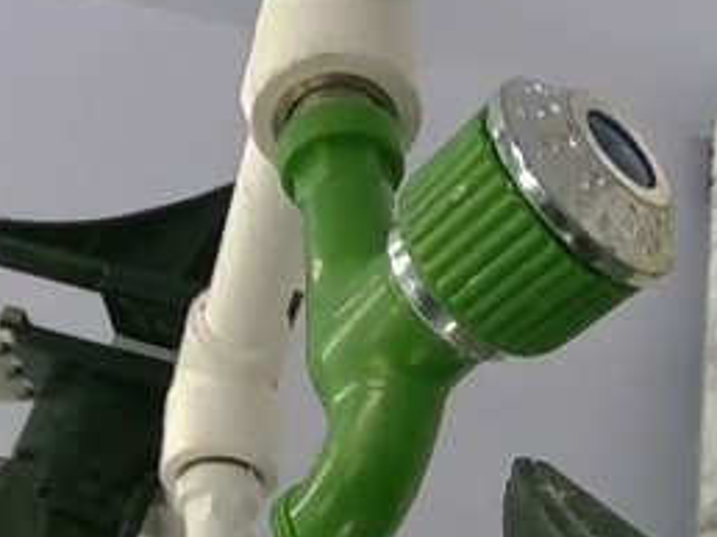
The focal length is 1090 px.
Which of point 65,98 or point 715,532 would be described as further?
point 65,98

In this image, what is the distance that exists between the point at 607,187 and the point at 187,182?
0.75 m

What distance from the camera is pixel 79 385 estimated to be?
16.10 inches

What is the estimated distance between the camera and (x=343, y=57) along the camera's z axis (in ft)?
0.74

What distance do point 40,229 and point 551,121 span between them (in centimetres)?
28.1

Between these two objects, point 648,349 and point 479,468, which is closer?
point 479,468

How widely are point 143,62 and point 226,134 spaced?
95 millimetres

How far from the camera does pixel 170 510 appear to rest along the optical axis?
1.318 feet

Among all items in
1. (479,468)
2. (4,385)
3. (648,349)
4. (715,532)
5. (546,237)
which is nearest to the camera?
(546,237)

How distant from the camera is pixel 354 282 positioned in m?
0.19

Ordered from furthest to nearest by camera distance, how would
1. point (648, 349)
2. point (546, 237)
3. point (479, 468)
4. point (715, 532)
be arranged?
point (648, 349) > point (479, 468) > point (715, 532) > point (546, 237)

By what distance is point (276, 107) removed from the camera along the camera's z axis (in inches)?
9.07

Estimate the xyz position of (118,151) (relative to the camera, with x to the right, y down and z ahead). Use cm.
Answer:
(-19.4, -9.3, 88.0)

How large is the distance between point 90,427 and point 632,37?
2.142ft

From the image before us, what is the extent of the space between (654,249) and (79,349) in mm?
291

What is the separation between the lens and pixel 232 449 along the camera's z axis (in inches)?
13.01

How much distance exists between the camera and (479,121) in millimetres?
161

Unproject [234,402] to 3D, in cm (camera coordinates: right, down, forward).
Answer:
(-3.9, 4.2, 33.9)

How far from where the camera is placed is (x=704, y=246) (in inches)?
37.98

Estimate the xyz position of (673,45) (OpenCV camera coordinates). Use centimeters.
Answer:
(25.6, -18.0, 91.4)

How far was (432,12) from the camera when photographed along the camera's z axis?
3.023 ft

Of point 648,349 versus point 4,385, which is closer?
point 4,385

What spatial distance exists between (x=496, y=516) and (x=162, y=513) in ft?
1.54
